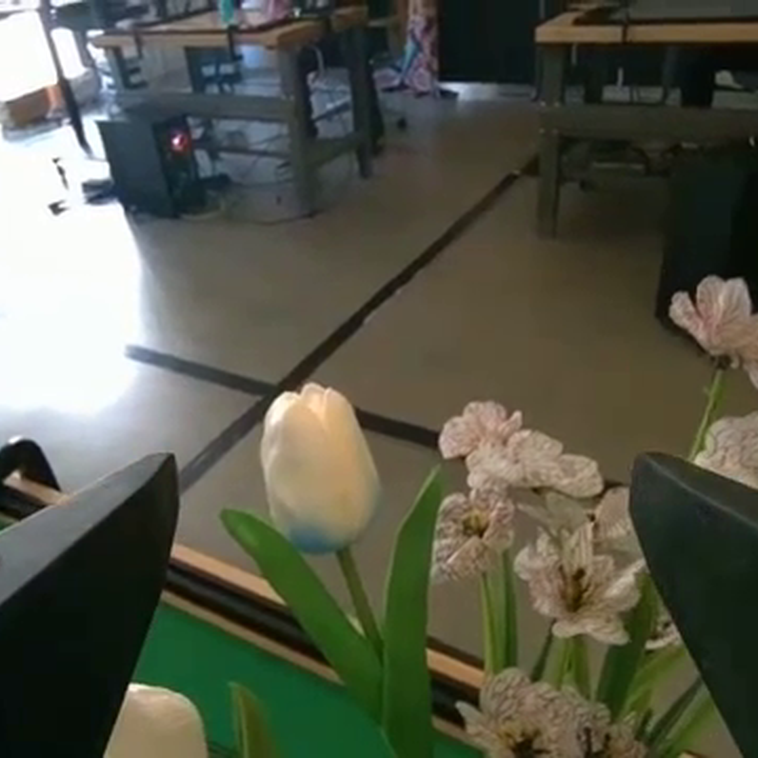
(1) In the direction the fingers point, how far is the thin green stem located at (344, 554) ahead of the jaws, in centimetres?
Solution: 7.1 cm
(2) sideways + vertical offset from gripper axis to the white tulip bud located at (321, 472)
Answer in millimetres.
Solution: 20 mm to the left, 35 mm down
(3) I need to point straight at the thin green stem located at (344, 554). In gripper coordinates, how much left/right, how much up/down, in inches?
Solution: 0.6 in to the left, 2.5 in down
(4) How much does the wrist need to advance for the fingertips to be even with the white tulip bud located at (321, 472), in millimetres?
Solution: 70 mm
